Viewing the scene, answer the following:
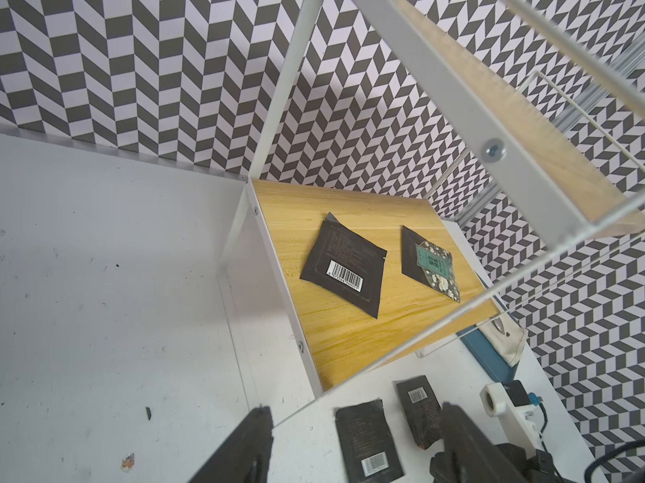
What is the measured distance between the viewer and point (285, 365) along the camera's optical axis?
1.170 feet

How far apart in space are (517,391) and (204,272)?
0.425m

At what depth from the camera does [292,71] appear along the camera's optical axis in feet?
0.724

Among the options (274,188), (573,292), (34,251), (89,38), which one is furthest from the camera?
(573,292)

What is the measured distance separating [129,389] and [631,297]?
36.50 inches

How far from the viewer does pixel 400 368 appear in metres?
0.433

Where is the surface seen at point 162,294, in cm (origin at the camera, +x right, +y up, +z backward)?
(-19.6, -6.2, -34.4)

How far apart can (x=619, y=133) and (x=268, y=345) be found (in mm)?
870

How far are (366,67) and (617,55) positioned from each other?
595mm

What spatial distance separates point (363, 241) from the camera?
0.299 meters

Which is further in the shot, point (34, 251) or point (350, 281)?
point (34, 251)

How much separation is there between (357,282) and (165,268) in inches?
10.32

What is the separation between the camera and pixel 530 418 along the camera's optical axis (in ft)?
0.973

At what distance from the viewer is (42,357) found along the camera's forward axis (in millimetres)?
267

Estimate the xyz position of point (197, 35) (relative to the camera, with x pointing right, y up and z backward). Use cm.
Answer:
(-15.9, 24.7, -37.0)

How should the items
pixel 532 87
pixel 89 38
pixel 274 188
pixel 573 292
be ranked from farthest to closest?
pixel 573 292, pixel 532 87, pixel 89 38, pixel 274 188

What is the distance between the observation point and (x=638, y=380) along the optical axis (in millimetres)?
536

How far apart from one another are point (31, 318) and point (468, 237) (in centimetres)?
99.1

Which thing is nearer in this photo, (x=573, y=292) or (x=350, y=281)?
(x=350, y=281)

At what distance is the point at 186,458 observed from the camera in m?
0.264

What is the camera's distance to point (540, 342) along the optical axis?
2.283ft

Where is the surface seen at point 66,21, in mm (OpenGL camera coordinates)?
(-281, 226, -329)

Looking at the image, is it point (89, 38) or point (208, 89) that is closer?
point (89, 38)
